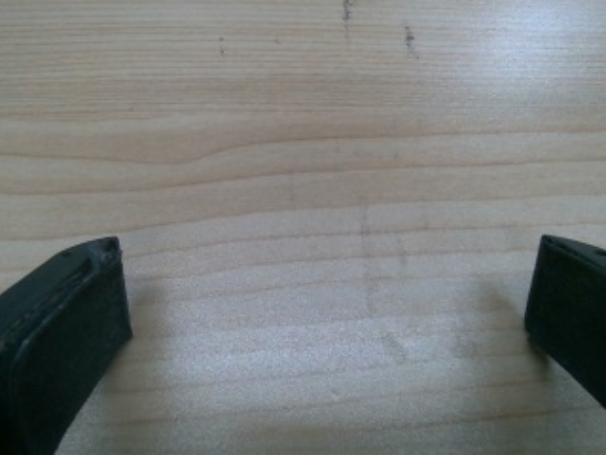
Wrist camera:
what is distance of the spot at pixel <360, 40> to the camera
172 millimetres
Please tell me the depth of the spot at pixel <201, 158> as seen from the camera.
143 millimetres
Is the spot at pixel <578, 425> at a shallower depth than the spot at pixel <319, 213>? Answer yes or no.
Yes
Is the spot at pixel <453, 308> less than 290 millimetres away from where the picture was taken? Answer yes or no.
Yes
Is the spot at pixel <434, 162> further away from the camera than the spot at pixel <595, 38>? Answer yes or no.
No
